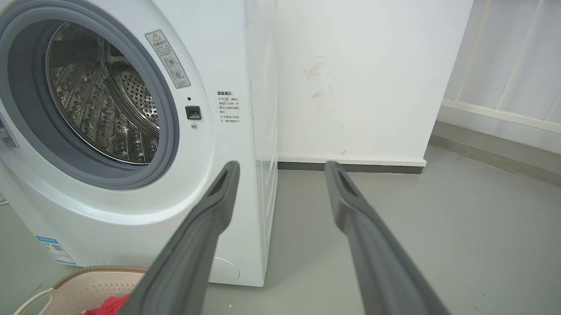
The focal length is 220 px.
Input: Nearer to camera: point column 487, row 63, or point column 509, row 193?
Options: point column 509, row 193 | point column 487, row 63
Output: point column 509, row 193
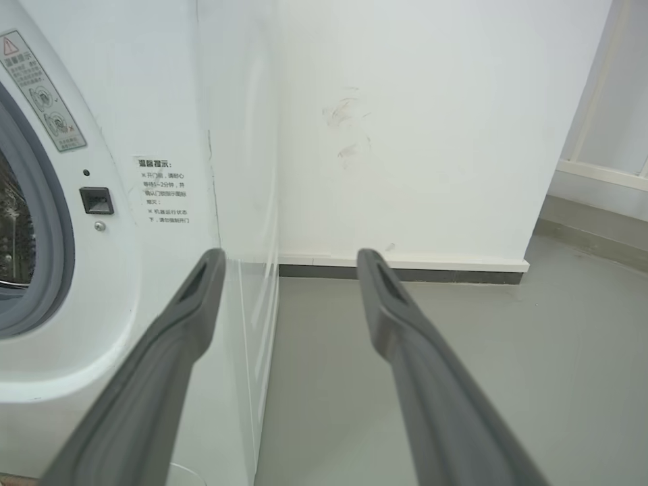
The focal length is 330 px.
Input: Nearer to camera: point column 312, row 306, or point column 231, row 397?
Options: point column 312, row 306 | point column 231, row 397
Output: point column 231, row 397
